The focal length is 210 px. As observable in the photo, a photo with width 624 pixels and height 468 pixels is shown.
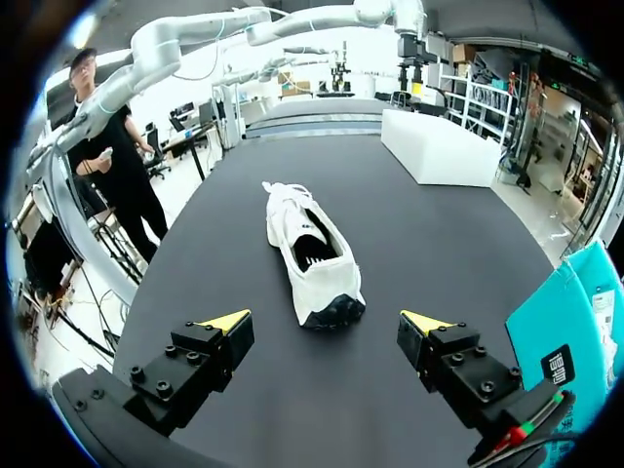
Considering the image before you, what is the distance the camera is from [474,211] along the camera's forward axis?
427 millimetres

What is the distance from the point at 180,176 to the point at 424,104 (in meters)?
4.253

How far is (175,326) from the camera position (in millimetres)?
245

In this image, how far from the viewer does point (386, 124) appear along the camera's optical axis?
2.170 ft

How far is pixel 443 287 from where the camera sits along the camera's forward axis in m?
0.286

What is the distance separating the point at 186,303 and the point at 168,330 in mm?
61

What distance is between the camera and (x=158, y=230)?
1292 mm

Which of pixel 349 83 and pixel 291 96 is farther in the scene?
pixel 291 96

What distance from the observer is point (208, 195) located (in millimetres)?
526

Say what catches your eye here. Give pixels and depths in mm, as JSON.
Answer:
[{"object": "sneaker", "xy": [310, 251], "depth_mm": 288}]

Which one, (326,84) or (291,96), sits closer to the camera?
(326,84)

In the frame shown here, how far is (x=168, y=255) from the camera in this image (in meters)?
0.358

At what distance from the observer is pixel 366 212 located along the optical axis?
1.407 feet

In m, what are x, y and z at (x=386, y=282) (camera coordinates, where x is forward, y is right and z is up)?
(0.303, 0.093, -0.065)

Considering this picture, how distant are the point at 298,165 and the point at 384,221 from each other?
14.15 inches

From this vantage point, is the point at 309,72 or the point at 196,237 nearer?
the point at 196,237

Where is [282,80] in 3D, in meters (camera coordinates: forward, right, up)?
(3.152, -0.896, 3.228)

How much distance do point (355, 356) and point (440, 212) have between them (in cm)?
37.0
